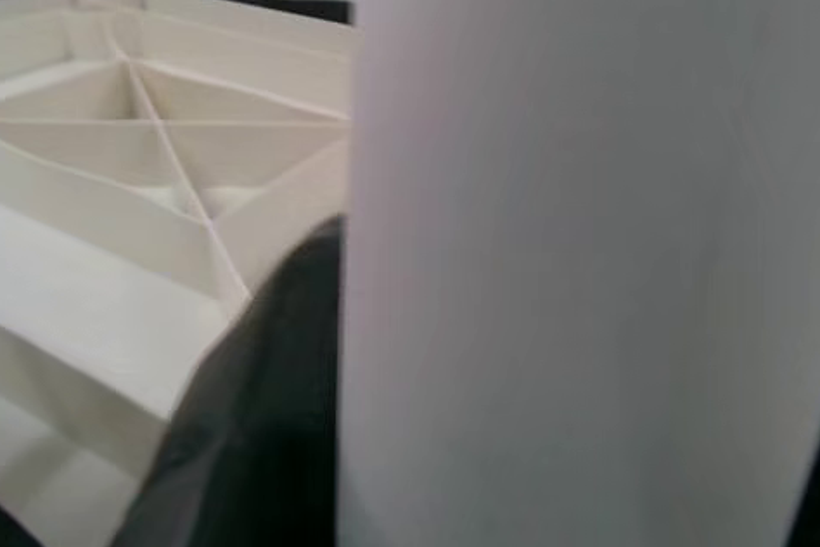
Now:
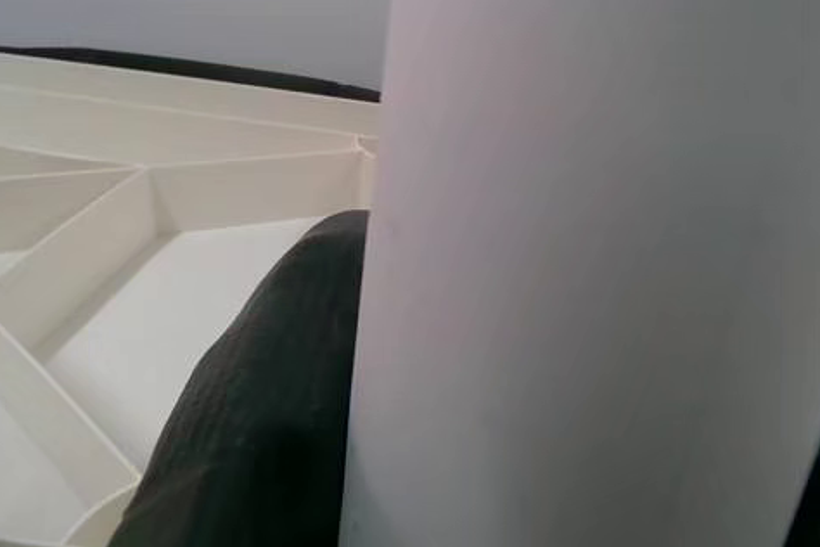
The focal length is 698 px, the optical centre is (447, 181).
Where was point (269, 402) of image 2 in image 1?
on the gripper
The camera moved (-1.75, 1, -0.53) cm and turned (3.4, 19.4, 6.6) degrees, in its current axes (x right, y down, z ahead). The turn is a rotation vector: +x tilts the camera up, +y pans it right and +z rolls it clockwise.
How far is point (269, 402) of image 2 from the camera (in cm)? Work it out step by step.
In image 1: it moves with the camera, so can't triangulate
Depth by eye ~ 5.6 cm
